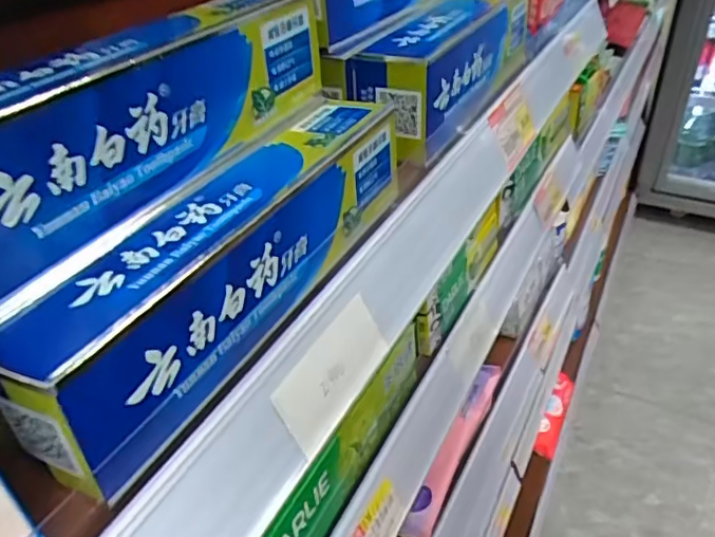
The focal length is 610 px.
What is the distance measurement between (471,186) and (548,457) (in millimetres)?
1409

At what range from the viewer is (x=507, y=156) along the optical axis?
1.250 ft

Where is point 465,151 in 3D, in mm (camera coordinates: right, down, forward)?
(60, -65, 336)

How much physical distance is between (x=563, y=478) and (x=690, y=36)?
6.105 ft

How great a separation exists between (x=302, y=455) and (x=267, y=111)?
0.428 ft

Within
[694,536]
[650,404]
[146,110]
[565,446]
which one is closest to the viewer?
[146,110]

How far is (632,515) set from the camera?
5.258 ft

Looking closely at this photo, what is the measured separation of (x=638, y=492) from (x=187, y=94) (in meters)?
1.814

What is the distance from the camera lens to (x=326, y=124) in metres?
0.252

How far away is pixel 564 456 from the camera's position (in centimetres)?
175.2

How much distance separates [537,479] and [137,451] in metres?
1.522

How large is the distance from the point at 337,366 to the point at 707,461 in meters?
1.951

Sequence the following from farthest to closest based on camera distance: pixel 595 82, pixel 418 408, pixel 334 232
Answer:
pixel 595 82, pixel 418 408, pixel 334 232

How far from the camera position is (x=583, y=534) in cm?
156.1

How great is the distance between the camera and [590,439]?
1.815 metres

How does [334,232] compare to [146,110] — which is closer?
[146,110]

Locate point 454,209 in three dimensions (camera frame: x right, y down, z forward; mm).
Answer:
(51, -31, 320)

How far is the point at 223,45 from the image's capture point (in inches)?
8.30

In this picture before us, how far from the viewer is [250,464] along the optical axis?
0.192 m

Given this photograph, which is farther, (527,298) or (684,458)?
(684,458)

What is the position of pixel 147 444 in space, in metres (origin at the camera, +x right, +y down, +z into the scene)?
(-0.057, 0.047, 0.164)

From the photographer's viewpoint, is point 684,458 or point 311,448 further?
point 684,458

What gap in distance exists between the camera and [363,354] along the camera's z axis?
0.241 m
